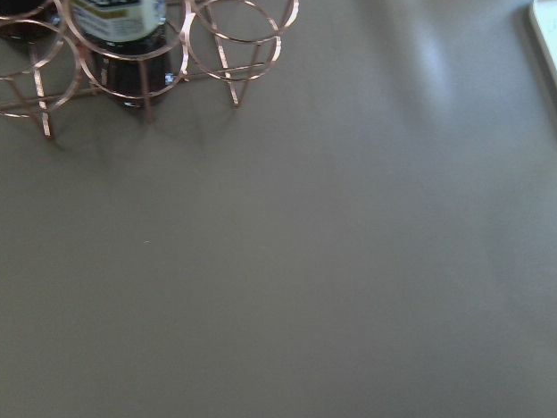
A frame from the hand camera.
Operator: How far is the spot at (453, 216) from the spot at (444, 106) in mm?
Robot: ~129 mm
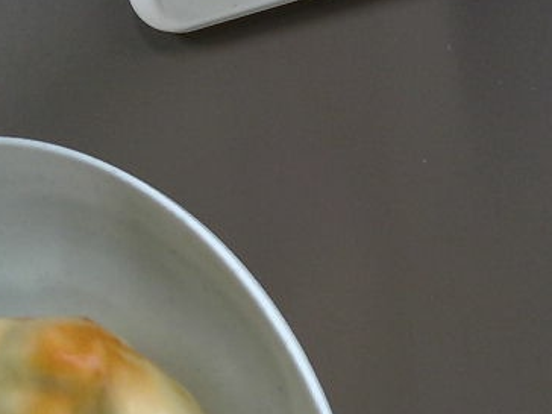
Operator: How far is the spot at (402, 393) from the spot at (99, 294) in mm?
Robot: ~196 mm
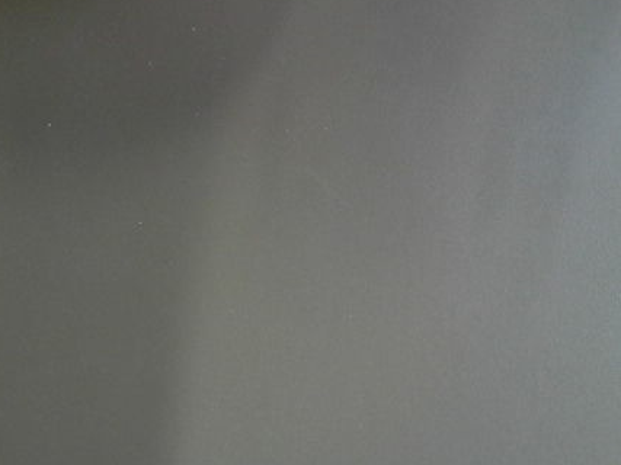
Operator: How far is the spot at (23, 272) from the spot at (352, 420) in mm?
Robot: ~165 mm
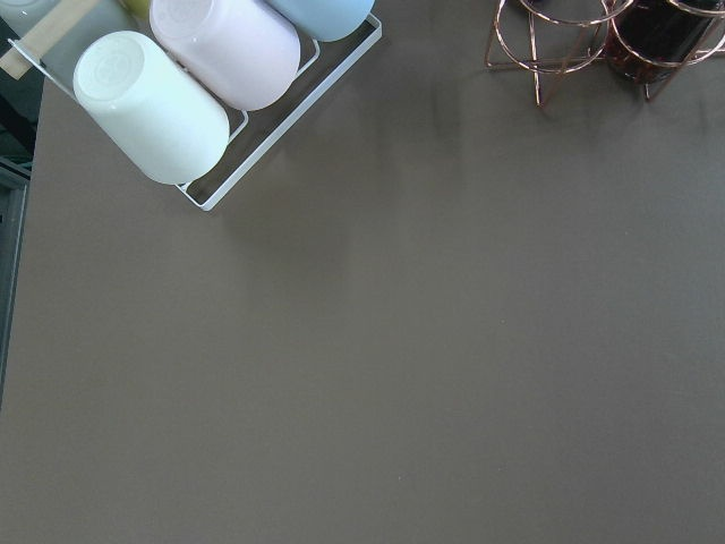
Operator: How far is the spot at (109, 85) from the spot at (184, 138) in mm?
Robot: ~53 mm
